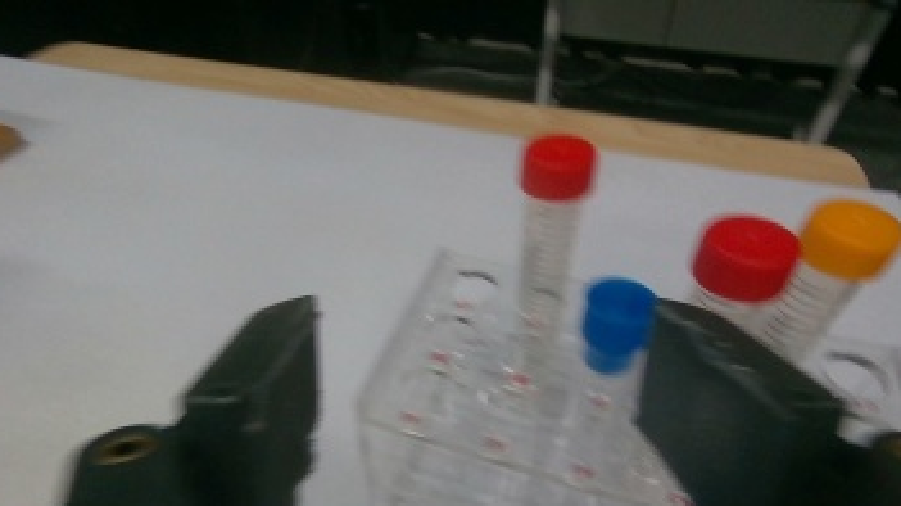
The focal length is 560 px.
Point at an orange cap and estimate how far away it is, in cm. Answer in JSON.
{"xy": [850, 237], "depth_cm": 13.4}
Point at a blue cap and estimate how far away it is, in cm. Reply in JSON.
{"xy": [619, 301], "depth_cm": 12.7}
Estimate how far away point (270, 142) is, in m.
0.416
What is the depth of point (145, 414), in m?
0.246
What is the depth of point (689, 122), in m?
1.671
